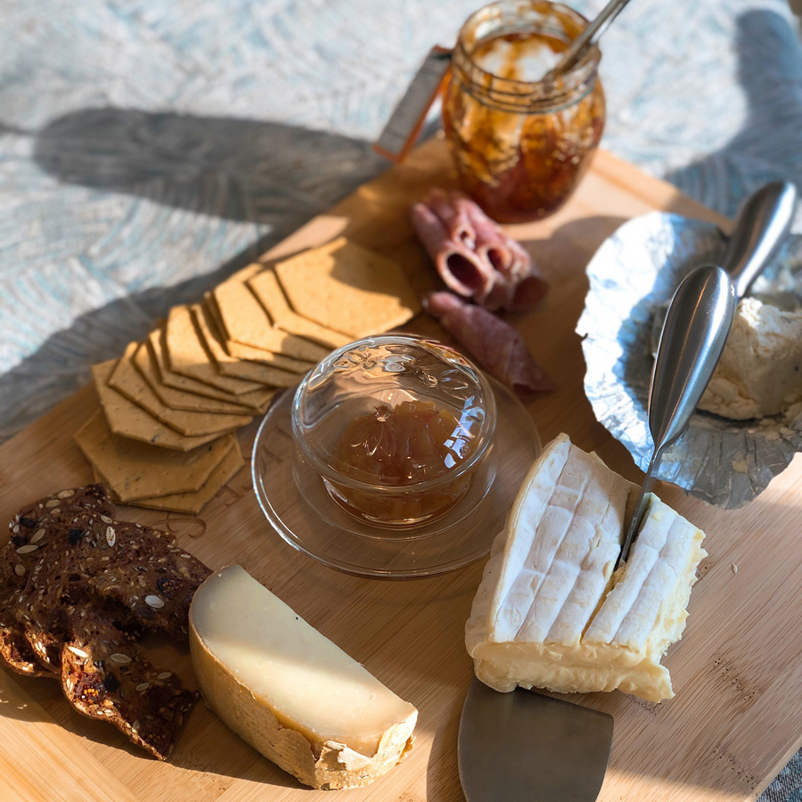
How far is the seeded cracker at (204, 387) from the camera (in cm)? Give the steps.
Edges: (147, 339), (267, 406)
Real size ≈ 5.5 cm
Size in pixels = √((267 − 147)² + (406 − 339)²) = 137 px
Focal length ≈ 1670 px
Depth = focal length × real size / size in pixels = 1670 × 5.5 / 137 = 67.0 cm
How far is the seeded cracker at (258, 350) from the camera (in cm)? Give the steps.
Edges: (205, 295), (309, 369)
Real size ≈ 5.2 cm
Size in pixels = √((309 − 205)² + (369 − 295)²) = 128 px
Depth = focal length × real size / size in pixels = 1670 × 5.2 / 128 = 67.8 cm
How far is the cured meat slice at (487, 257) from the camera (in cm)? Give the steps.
Edges: (416, 204), (527, 307)
Real size ≈ 6.4 cm
Size in pixels = √((527 − 416)² + (307 − 204)²) = 151 px
Depth = focal length × real size / size in pixels = 1670 × 6.4 / 151 = 70.8 cm
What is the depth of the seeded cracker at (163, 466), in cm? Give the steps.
Edges: (74, 436), (219, 463)
Real size ≈ 5.7 cm
Size in pixels = √((219 − 74)² + (463 − 436)²) = 147 px
Depth = focal length × real size / size in pixels = 1670 × 5.7 / 147 = 64.8 cm
